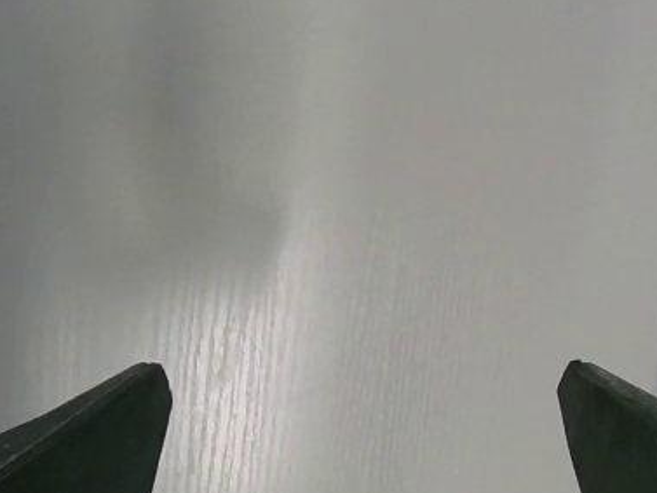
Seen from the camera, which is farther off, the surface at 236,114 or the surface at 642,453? surface at 236,114
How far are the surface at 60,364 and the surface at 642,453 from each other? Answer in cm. 22.1
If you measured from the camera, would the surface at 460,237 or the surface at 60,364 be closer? surface at 60,364
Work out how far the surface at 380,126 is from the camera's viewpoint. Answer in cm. 28.9
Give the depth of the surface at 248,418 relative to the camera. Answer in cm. 28.8
